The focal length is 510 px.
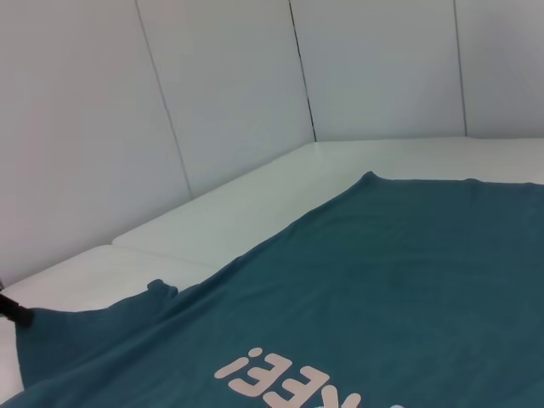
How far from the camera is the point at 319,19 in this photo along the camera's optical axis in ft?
3.725

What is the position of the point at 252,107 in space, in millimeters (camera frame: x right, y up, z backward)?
(-56, 221, -1157)

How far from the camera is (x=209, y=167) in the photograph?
1.100 m

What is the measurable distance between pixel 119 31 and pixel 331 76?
18.70 inches

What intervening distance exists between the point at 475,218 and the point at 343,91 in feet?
1.913

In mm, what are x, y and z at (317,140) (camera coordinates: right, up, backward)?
(102, 164, -1295)

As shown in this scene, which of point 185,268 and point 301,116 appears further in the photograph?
point 301,116

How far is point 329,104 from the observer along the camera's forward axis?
121.5 cm

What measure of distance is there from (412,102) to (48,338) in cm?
79.6

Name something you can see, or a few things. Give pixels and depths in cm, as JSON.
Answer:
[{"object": "spread sleeve", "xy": [93, 335], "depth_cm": 59.5}]

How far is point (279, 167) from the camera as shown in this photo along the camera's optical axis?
1148 millimetres

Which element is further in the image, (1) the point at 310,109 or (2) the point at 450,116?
(1) the point at 310,109

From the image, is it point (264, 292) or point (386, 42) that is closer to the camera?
point (264, 292)

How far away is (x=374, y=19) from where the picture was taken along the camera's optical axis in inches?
40.91

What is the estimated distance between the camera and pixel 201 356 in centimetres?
50.1

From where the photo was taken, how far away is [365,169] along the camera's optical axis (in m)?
0.987

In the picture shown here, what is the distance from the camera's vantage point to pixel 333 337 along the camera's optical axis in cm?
48.3

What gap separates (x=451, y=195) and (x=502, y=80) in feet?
0.968
